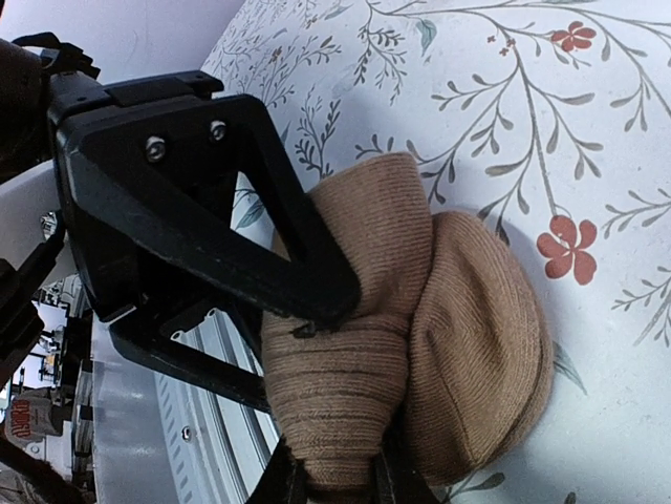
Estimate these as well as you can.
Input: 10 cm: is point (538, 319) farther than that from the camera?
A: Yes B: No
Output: B
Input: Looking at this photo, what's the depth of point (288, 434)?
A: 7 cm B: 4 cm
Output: A
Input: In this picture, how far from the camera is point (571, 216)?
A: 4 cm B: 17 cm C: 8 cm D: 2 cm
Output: C
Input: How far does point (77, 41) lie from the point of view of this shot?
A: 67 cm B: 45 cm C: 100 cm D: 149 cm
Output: B
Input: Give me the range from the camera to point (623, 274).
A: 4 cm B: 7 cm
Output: B
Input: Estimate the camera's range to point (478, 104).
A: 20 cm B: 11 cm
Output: B
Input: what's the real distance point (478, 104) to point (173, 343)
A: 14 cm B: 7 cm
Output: A
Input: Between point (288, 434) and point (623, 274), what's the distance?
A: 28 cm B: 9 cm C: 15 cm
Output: B
